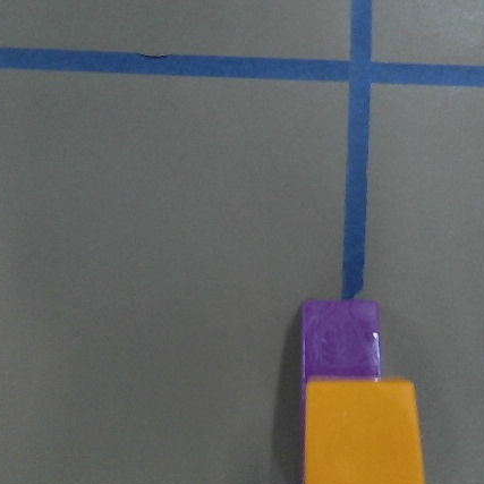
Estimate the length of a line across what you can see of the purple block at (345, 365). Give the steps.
Actual size ~ 2.9 cm
Endpoints: (303, 365), (380, 365)
Size in pixels = 380 - 303 = 77 px
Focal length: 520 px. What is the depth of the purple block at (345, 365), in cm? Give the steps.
Distance = focal length * actual size / size in pixels = 520 * 2.9 / 77 = 19.6 cm
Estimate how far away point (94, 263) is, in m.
0.233
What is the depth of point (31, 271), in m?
0.233
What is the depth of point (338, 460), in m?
0.145
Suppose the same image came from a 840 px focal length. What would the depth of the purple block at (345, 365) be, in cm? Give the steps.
Distance = focal length * actual size / size in pixels = 840 * 2.9 / 77 = 31.6 cm
